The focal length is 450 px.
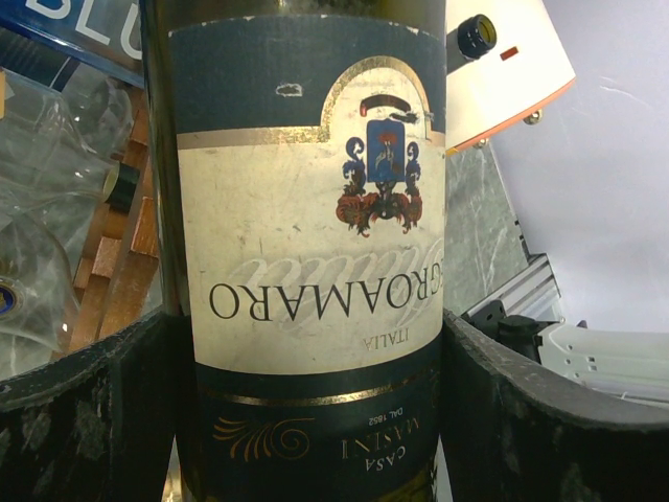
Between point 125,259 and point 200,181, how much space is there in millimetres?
126

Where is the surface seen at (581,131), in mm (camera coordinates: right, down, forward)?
(413, -200, 753)

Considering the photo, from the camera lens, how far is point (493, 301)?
29.73 inches

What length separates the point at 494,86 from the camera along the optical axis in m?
0.445

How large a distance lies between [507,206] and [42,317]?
0.738 m

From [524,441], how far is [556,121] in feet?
2.727

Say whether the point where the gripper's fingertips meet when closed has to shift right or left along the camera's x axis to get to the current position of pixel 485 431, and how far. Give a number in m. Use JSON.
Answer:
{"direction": "right", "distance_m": 0.037}

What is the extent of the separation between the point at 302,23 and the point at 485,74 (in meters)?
0.410

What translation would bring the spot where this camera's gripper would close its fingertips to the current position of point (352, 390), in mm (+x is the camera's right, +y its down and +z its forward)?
(11, 12, -51)

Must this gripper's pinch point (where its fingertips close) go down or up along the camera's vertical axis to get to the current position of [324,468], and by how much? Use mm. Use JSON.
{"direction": "down", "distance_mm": 29}

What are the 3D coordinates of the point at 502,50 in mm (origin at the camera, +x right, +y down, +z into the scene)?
(164, -196, 441)

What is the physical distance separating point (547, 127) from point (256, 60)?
2.716 ft

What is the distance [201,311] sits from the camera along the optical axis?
0.326 ft

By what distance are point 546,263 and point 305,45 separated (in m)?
0.893

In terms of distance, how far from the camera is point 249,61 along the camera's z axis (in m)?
0.086

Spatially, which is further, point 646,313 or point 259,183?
point 646,313

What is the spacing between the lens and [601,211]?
0.770 m

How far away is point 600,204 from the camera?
767 millimetres

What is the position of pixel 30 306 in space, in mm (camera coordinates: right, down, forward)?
(-253, 47, 369)

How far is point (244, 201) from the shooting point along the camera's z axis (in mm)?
91

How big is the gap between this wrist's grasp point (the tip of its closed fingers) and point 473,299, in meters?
0.632

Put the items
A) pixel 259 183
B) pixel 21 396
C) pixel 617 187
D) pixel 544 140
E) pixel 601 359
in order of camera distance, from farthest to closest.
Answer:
pixel 544 140 → pixel 617 187 → pixel 601 359 → pixel 259 183 → pixel 21 396

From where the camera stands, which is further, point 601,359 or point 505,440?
point 601,359

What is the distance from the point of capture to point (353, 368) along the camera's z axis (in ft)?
0.320

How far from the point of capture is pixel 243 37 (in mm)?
86

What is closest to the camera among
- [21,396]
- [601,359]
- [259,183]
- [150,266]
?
[21,396]

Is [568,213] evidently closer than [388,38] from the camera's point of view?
No
